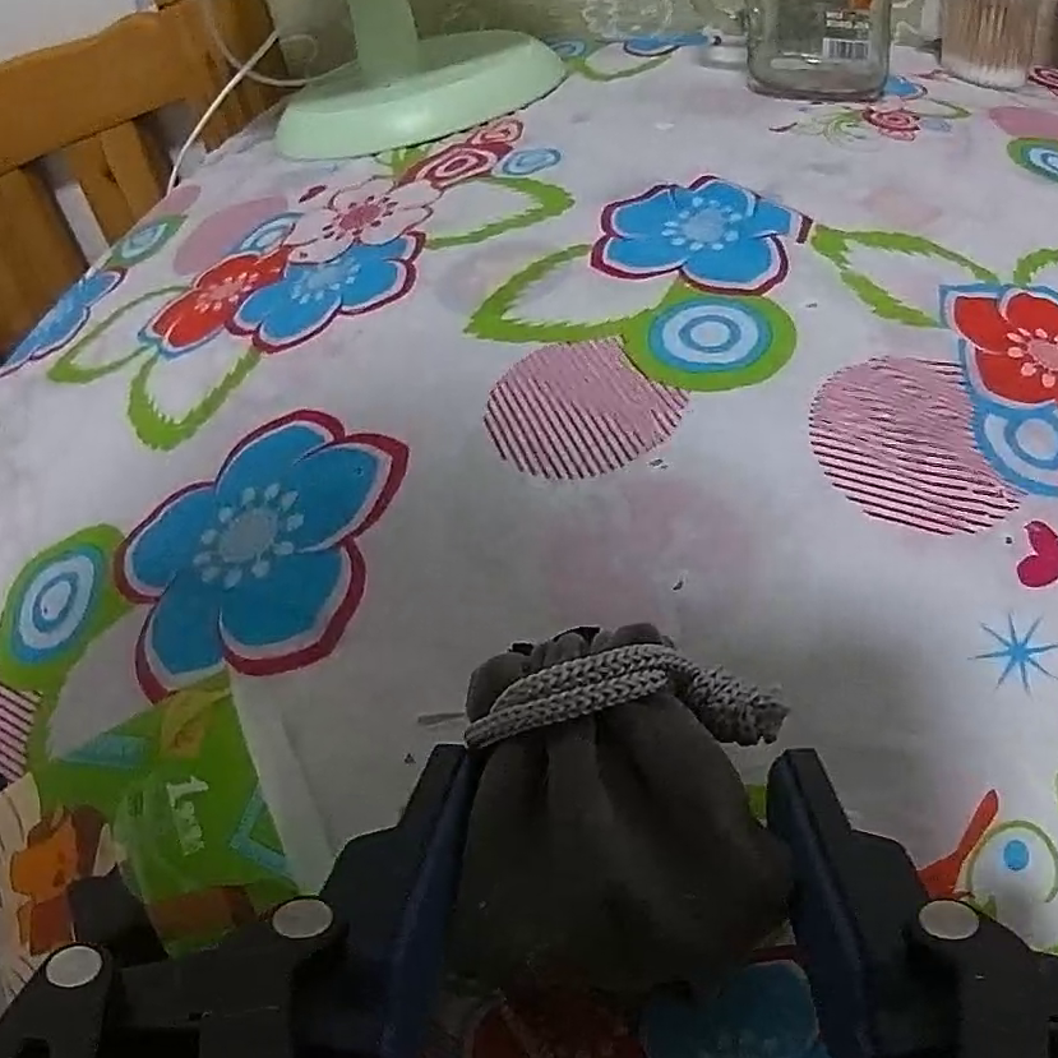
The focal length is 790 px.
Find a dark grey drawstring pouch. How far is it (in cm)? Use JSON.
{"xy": [619, 868], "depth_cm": 9.7}
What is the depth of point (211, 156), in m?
0.40
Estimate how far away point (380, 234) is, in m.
0.28
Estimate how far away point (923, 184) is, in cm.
27.3
